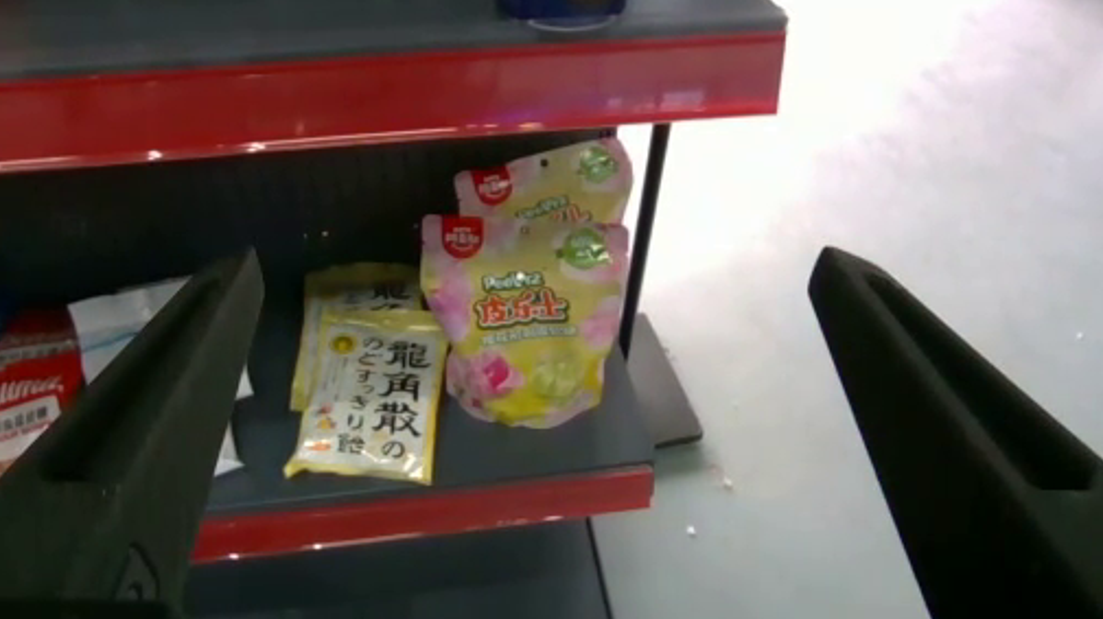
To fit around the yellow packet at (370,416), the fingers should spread 12 centimeters.
